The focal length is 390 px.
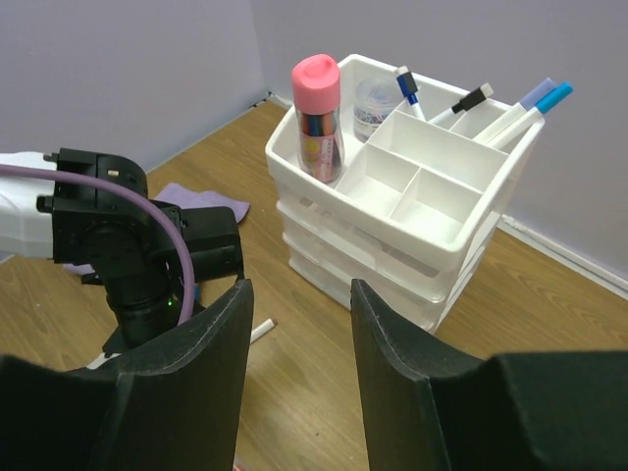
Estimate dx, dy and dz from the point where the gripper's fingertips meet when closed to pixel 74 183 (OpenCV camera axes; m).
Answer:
(-0.162, -0.057, 0.115)

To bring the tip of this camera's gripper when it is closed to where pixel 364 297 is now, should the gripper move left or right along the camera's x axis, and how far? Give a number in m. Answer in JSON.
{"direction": "right", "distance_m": 0.021}

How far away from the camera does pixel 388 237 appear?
370 millimetres

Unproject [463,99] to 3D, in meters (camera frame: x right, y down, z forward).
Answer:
(0.150, -0.140, 0.389)

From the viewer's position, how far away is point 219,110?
0.869m

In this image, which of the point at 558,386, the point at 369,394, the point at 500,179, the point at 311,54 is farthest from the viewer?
the point at 311,54

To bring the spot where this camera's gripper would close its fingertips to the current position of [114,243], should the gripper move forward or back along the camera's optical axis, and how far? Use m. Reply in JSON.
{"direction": "forward", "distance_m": 0.129}

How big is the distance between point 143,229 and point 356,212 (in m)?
0.191

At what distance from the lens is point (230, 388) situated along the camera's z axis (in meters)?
0.108

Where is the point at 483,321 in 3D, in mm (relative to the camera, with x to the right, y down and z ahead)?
(229, 115, 527)

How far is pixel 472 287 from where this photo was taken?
55.9 centimetres

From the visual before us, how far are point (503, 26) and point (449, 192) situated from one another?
0.270 m

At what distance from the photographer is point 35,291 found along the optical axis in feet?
1.991

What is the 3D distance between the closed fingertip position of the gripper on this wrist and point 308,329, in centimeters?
40.3

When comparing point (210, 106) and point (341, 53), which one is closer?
point (341, 53)

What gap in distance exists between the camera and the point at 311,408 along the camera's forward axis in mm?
473

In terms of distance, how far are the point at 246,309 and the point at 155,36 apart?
724 millimetres

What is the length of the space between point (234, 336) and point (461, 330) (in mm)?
474

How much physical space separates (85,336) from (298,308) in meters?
0.312

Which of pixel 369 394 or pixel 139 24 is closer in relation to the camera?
pixel 369 394

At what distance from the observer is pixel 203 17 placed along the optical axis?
2.395ft

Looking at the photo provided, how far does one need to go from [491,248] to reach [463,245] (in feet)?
1.012

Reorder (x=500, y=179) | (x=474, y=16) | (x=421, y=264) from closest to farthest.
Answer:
(x=500, y=179), (x=421, y=264), (x=474, y=16)

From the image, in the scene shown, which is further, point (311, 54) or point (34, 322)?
point (311, 54)

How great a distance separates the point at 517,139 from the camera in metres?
0.373

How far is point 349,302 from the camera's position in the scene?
541 mm

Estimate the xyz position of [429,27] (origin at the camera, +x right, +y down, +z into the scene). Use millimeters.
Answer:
(160, -298, 544)
